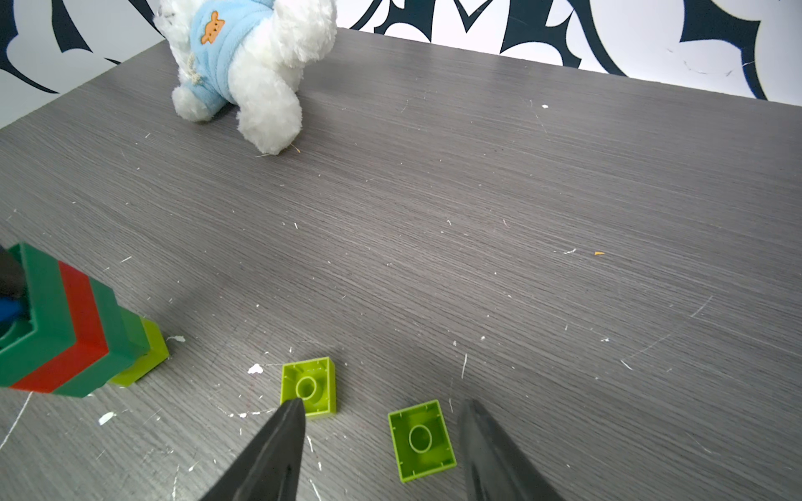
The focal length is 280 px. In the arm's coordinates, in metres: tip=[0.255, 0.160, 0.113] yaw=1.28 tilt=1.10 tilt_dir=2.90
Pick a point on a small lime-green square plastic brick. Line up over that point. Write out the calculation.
Small lime-green square plastic brick: pixel (421, 442)
Where the gripper would land: (402, 438)
Offset right in the picture: about 0.011 m
Offset up in the picture: about -0.002 m
Picture right, in the arm's axes = (cos(yaw), sin(yaw)) = (cos(1.28), sin(1.28)) = (0.287, 0.958)
Picture up, in the arm's axes = (-sin(yaw), cos(yaw)) = (-0.958, 0.287)
Move = offset right * picture right + offset up * picture up = 0.011 * (0.287, 0.958) + (-0.002) * (-0.958, 0.287) = (0.005, 0.010) m
New position = tip + move = (0.255, 0.160) + (0.005, 0.010) = (0.260, 0.170) m
Length of the move = sqrt(0.005^2 + 0.010^2) = 0.011 m
Lined up to begin with (within 0.02 m)? 0.011 < 0.02, so yes
